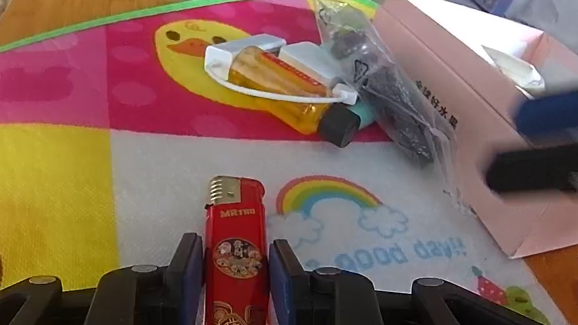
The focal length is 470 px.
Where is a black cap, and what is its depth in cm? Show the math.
Location: (339, 127)
Edge pixels: (328, 142), (349, 109)
Size in the image = √((349 − 328)² + (142 − 109)²) = 39 px
True size ≈ 2.1 cm
Distance from the camera = focal length × true size ÷ size in the image = 470 × 2.1 ÷ 39 = 25.3 cm
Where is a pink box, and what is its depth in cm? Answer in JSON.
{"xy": [436, 40], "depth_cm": 26.4}
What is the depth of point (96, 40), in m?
0.292
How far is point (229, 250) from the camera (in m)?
0.151
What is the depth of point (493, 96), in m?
0.217
